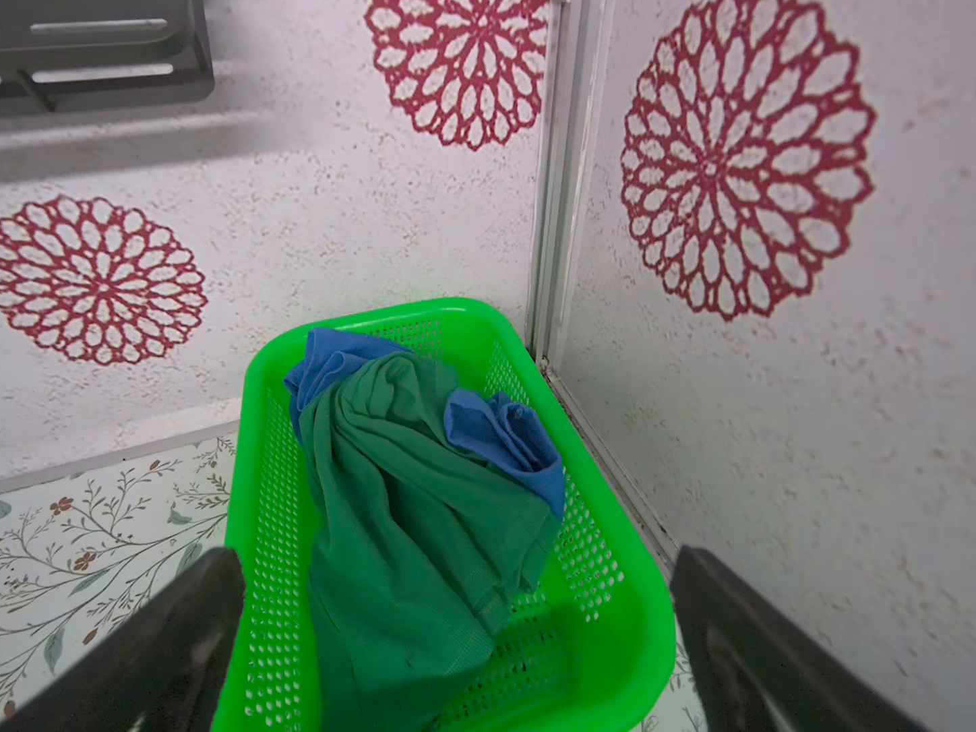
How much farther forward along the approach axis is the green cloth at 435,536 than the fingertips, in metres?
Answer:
Counting only the direction the gripper points, the green cloth at 435,536 is ahead of the jaw tips by 0.184m.
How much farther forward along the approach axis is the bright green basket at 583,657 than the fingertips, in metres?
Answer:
Counting only the direction the gripper points, the bright green basket at 583,657 is ahead of the jaw tips by 0.123m.
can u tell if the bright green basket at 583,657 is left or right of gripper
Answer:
The bright green basket at 583,657 lies to the gripper's right.
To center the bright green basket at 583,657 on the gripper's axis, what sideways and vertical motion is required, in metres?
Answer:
The sideways and vertical offset from the gripper's axis to the bright green basket at 583,657 is 0.090m to the right and 0.261m down.
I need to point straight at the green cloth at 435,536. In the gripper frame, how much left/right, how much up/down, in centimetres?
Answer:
The sideways and vertical offset from the gripper's axis to the green cloth at 435,536 is 1.7cm to the left and 21.8cm down.
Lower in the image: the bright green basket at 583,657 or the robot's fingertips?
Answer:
The bright green basket at 583,657 is lower in the image.
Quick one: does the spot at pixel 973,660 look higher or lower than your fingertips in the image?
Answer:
In the image, the spot at pixel 973,660 appears lower than the fingertips.
